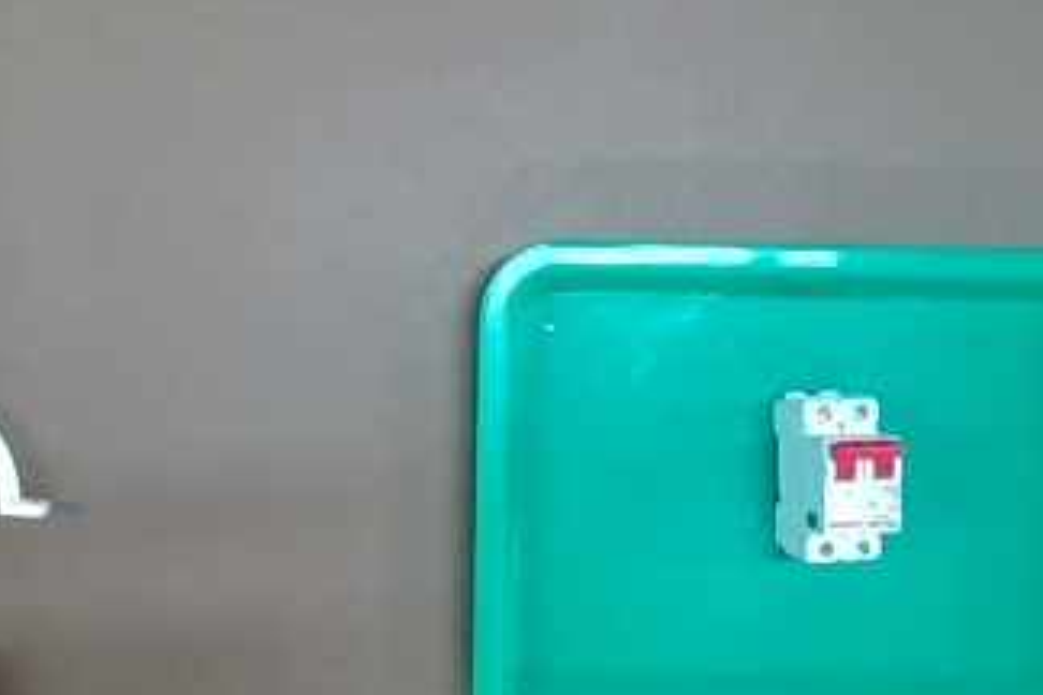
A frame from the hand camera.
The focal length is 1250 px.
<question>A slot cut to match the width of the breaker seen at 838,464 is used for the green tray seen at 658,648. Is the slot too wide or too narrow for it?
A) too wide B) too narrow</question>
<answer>B)</answer>
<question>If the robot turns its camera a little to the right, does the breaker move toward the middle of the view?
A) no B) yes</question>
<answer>B)</answer>
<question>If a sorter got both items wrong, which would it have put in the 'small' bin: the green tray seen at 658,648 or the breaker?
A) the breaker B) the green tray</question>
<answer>B)</answer>
